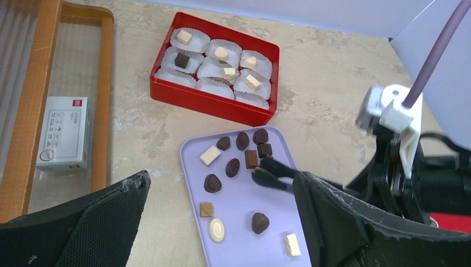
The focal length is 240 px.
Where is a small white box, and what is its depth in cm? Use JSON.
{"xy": [63, 151], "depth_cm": 33.1}
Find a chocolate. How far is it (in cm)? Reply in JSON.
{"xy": [213, 184], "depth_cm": 41.1}
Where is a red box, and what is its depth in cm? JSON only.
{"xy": [170, 93], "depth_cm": 44.8}
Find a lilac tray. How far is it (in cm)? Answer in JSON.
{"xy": [247, 248], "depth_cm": 39.4}
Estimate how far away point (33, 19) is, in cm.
44.6
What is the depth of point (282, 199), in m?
0.453
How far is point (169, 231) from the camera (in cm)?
37.4
